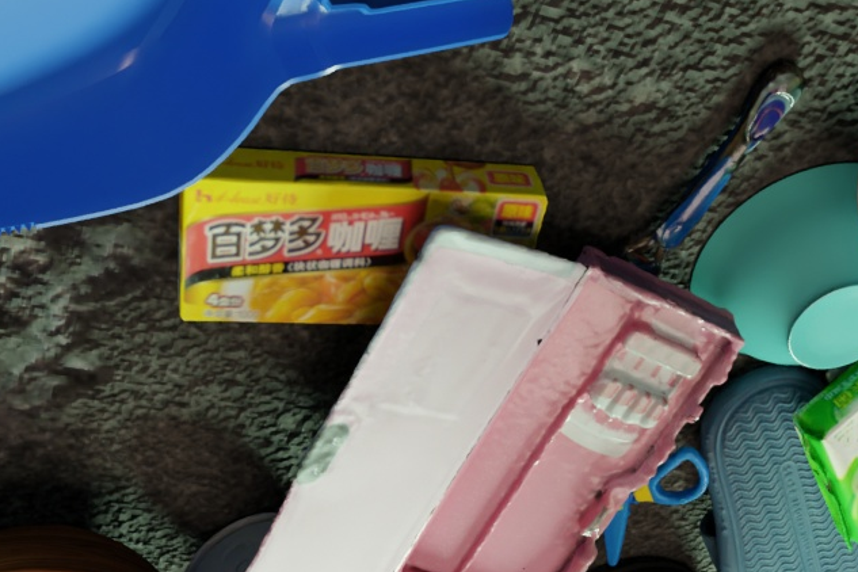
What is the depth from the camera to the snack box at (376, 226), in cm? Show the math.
Edges: (179, 233), (536, 242)
True size across the view ≈ 15.5 cm
Apparent size = √((536 - 179)² + (242 - 233)²) = 357 px
Focal length ≈ 1240 px
Depth = focal length · true size / apparent size = 1240 · 15.5 / 357 = 53.8 cm
